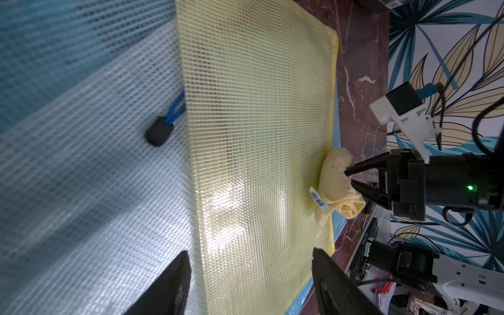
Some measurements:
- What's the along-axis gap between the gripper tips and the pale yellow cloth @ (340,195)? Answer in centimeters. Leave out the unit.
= 11.7
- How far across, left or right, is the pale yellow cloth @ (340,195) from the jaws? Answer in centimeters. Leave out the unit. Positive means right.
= 11.3
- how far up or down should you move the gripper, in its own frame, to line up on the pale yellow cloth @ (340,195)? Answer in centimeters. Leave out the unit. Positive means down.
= 5.4
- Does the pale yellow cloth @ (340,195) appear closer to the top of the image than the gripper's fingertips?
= yes
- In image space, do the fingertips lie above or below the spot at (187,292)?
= above
